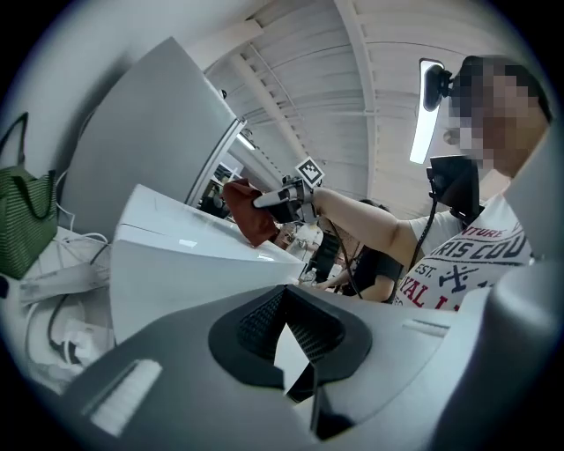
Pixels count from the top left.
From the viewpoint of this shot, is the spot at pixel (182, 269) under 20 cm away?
yes
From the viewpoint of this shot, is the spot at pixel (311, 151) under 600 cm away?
yes
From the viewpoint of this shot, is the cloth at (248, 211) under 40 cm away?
yes
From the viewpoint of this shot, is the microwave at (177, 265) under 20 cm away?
yes
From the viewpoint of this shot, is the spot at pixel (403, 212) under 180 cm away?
no
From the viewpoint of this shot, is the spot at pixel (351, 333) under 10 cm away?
yes
